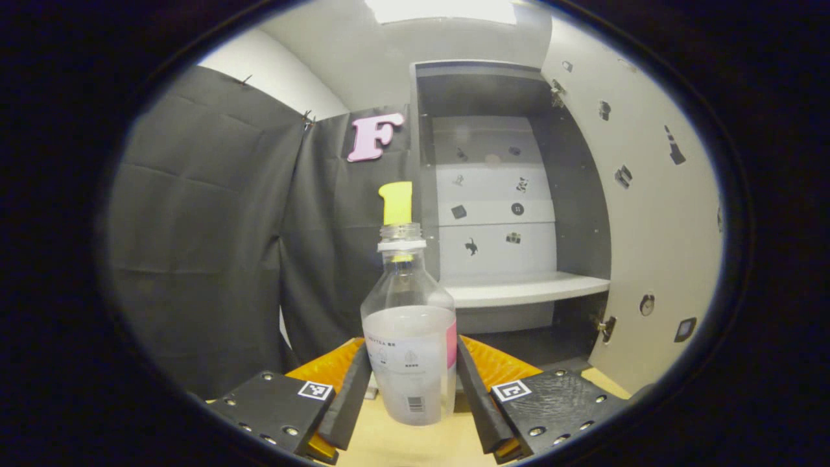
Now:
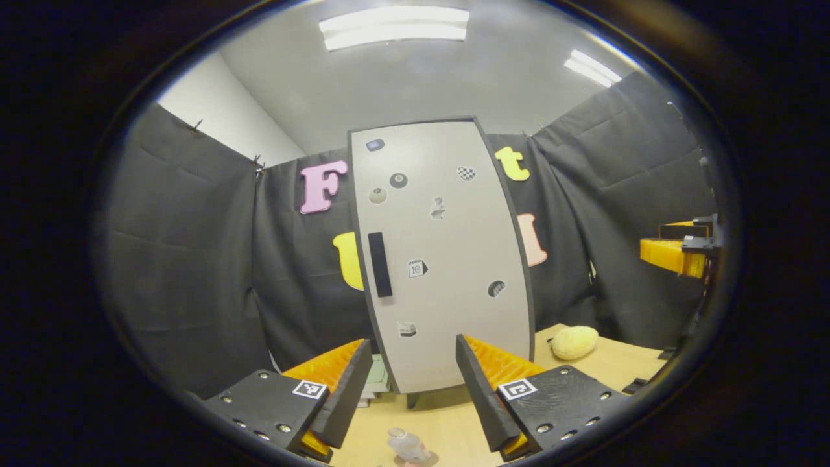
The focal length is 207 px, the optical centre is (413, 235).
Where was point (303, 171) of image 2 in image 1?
[356, 122]
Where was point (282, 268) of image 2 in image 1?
[316, 217]
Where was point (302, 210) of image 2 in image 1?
[349, 158]
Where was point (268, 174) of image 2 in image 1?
[318, 126]
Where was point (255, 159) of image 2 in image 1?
[305, 114]
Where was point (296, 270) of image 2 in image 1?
[331, 220]
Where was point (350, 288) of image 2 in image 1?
hidden
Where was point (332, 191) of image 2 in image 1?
[385, 140]
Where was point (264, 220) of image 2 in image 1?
[306, 168]
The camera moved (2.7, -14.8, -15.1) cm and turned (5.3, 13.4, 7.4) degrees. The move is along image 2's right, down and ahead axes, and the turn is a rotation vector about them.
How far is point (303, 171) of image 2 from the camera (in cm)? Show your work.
Same point in image 1: (356, 122)
Lens distortion: too large to triangulate
Depth ≈ 113.6 cm
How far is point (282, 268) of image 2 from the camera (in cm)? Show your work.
Same point in image 1: (316, 217)
Lens distortion: too large to triangulate
Depth ≈ 96.1 cm
